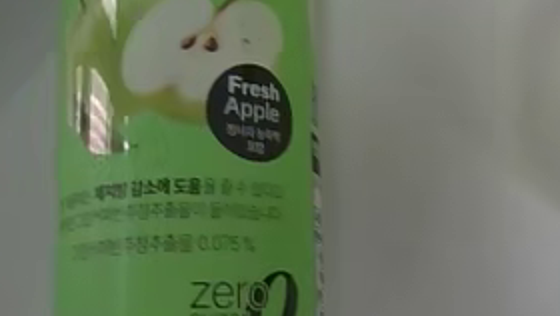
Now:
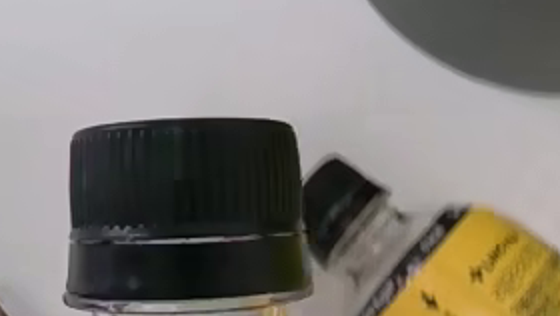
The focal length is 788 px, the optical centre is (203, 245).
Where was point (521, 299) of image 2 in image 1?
out of view
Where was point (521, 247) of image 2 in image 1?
out of view
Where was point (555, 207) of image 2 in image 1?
out of view
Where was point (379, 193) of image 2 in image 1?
out of view
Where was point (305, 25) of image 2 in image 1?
out of view
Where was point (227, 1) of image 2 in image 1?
out of view
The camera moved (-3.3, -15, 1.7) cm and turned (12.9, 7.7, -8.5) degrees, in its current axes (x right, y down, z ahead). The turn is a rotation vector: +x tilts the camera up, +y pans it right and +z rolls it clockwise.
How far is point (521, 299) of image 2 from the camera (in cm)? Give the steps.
In image 1: out of view, so can't triangulate
Estimated depth ≈ 21.0 cm
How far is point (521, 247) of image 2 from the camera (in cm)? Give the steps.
In image 1: out of view, so can't triangulate
Estimated depth ≈ 21.8 cm
